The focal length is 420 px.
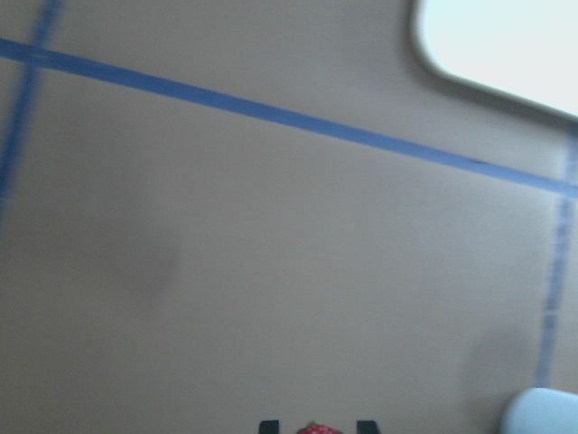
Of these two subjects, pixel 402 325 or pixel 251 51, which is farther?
pixel 402 325

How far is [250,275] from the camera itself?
0.275 m

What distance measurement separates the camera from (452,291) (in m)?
0.339

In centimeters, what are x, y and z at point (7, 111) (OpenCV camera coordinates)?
(-15.1, -5.8, 22.4)

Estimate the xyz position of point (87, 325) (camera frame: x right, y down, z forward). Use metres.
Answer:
(-0.115, 0.060, 0.238)

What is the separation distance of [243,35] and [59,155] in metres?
0.136

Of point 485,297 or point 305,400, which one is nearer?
point 305,400

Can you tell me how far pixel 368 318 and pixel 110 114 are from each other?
22.0 centimetres

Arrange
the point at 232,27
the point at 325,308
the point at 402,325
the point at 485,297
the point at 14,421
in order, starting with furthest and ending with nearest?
the point at 485,297 > the point at 402,325 > the point at 325,308 > the point at 232,27 > the point at 14,421

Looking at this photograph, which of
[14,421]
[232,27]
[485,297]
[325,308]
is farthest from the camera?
[485,297]

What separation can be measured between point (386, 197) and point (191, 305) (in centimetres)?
16.0

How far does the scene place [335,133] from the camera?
11.76 inches

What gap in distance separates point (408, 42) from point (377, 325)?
0.216 metres

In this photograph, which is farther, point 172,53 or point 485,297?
point 485,297

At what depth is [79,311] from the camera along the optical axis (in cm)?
23.7

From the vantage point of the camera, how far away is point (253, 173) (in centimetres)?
27.6

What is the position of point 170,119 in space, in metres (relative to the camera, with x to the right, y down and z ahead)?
(-0.073, -0.061, 0.256)

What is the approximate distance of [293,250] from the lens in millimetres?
287

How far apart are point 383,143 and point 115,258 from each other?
20.1cm

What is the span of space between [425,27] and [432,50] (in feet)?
0.059

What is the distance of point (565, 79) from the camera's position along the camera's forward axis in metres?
0.378

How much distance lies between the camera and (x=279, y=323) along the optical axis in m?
0.283

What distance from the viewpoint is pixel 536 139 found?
37.3 centimetres
